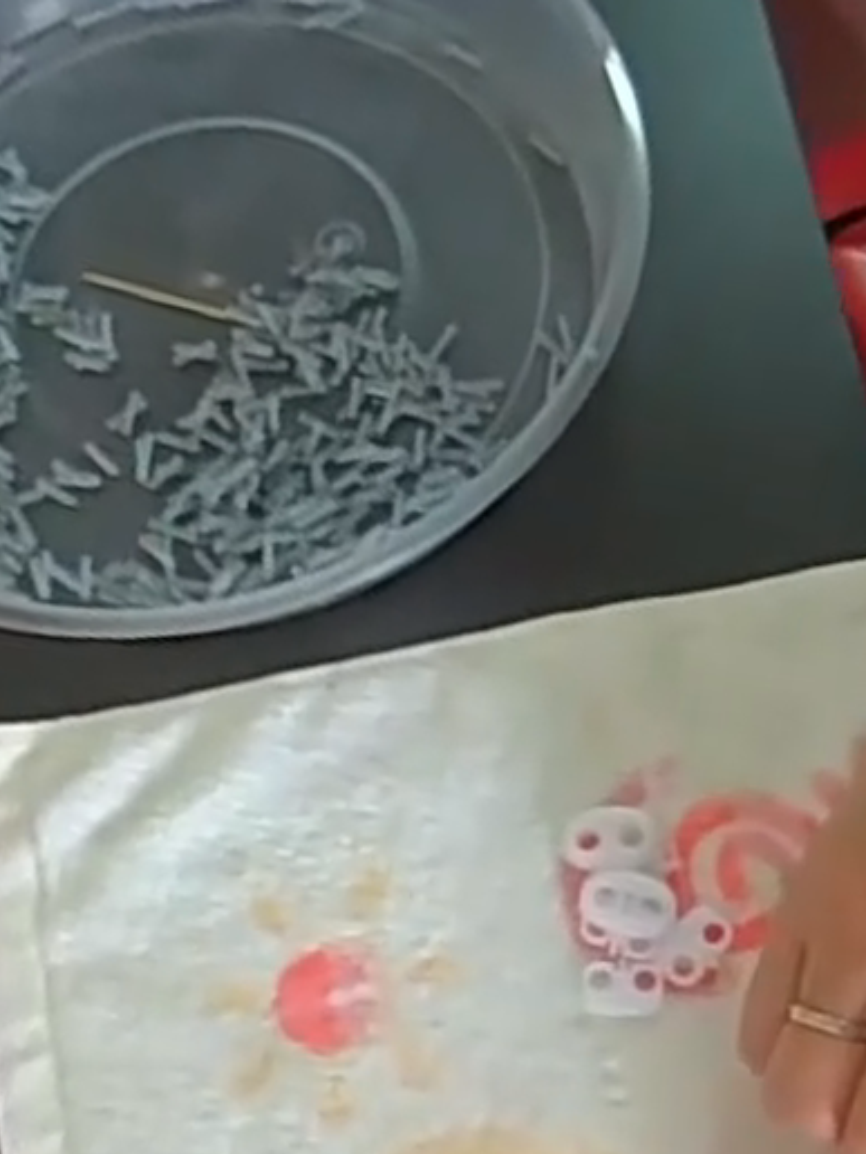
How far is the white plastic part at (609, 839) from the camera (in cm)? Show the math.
Endpoints: (563, 839), (657, 839)
Physical span ~ 2.2 cm
Span in pixels = 657 - 563 = 94 px
Focal length ~ 1620 px
Depth = focal length * physical span / span in pixels = 1620 * 2.2 / 94 = 37.9 cm
